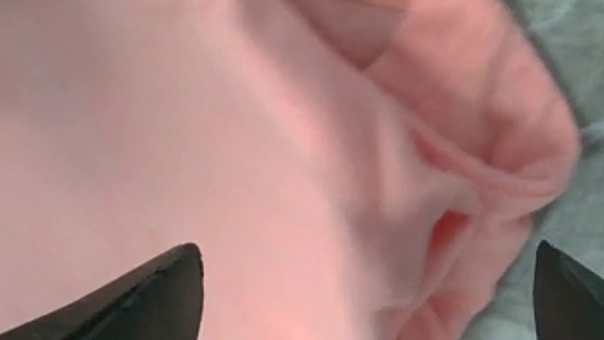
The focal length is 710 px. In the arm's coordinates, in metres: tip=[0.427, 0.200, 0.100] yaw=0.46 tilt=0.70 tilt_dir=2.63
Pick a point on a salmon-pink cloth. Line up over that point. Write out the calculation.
Salmon-pink cloth: pixel (310, 99)
Where the gripper would land: (443, 198)
Error right in the image: about -0.035 m
Error up in the image: about 0.025 m
Image right, in the arm's axes = (cos(yaw), sin(yaw)) = (cos(0.46), sin(0.46)) = (0.896, 0.444)
Image up, in the arm's axes = (-sin(yaw), cos(yaw)) = (-0.444, 0.896)
Move = error right * image right + error up * image up = -0.035 * (0.896, 0.444) + 0.025 * (-0.444, 0.896) = (-0.042, 0.007) m
Target = tip + move = (0.427, 0.200) + (-0.042, 0.007) = (0.385, 0.207) m
Distance to move = sqrt((-0.042)^2 + 0.007^2) = 0.043 m
Lined up before the move (within 0.02 m)? 0.043 >= 0.02, so no
